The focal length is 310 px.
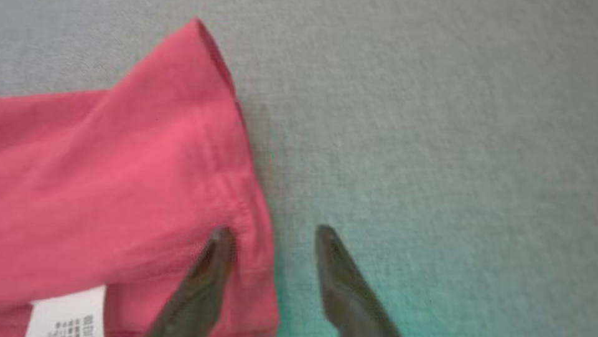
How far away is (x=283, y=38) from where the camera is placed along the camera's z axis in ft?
0.575

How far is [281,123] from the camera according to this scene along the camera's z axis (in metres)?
0.147

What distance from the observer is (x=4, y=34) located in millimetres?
191

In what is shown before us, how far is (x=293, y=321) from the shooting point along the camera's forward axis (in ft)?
0.349

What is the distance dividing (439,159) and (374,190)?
0.104 feet

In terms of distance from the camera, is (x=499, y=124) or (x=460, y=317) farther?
(x=499, y=124)

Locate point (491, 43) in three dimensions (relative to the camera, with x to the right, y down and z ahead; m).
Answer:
(0.097, -0.062, 0.171)

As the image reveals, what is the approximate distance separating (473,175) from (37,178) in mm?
185

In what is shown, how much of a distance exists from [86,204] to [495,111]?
0.590 feet

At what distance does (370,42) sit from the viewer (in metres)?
0.173

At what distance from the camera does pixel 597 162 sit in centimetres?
13.6

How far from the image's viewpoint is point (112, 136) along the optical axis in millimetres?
127

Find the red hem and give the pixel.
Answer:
(245, 212)

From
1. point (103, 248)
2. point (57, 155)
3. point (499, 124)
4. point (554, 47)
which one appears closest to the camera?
point (103, 248)

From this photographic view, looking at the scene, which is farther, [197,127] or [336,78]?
[336,78]

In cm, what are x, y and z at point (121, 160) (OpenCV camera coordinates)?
(-7.5, -0.4, 12.4)

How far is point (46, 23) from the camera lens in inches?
7.59

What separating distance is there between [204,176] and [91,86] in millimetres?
98
